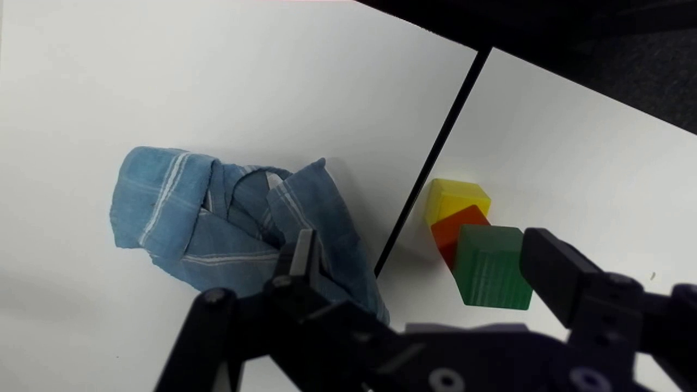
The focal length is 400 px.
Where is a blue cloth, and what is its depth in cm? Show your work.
Pixel: (199, 213)
Edge pixels: (112, 198), (361, 241)
Span in the image = sqrt((361 - 112)**2 + (241 - 198)**2) = 253 px
Actual span ~ 26.8 cm
Distance = focal length * actual span / span in the image = 400 * 26.8 / 253 = 42.4 cm
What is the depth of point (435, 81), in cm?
39.5
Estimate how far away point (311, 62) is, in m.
0.399
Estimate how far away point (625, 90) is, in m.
1.214
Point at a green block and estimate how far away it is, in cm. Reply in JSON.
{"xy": [492, 285], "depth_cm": 30.1}
